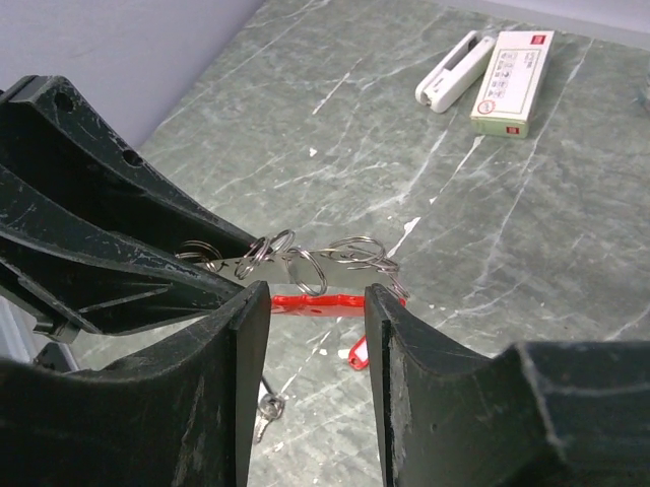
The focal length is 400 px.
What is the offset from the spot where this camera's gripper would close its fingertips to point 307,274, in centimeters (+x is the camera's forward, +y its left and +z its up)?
(2.4, 0.8, 0.2)

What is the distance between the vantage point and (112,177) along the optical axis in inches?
6.78

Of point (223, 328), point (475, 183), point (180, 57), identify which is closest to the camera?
point (223, 328)

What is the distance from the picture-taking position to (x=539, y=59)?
0.40 m

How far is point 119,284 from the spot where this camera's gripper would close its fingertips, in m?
0.10

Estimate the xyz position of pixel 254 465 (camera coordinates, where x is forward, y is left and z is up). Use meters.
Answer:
(0.401, 0.079, -0.228)

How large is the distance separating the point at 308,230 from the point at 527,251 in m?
0.24

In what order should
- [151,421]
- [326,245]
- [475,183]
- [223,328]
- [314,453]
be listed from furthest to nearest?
[326,245] → [475,183] → [314,453] → [223,328] → [151,421]

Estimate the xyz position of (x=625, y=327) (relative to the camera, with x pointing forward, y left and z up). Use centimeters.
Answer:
(32.3, -23.9, -7.1)

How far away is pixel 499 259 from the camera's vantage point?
383mm

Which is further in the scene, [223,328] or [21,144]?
[21,144]

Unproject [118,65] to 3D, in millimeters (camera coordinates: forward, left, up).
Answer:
(633, 343, 281)

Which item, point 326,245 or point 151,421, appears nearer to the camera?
point 151,421

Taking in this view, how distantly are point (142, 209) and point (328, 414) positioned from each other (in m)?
0.29

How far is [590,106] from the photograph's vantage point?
40.4 centimetres

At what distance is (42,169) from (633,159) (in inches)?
17.82

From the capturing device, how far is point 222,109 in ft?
2.11

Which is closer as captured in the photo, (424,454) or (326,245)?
(424,454)

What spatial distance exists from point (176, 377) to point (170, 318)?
14.3 cm

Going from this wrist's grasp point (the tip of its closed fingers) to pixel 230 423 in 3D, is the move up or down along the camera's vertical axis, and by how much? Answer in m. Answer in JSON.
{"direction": "down", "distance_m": 0.023}

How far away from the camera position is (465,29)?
1.663 ft

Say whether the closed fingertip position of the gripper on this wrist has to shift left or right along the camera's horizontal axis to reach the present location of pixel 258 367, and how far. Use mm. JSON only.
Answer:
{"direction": "left", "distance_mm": 19}

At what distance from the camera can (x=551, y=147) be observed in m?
0.40

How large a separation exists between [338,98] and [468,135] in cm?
19.3

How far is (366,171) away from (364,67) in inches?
6.75

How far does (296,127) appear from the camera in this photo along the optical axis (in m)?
0.56

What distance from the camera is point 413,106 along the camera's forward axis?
0.49 metres
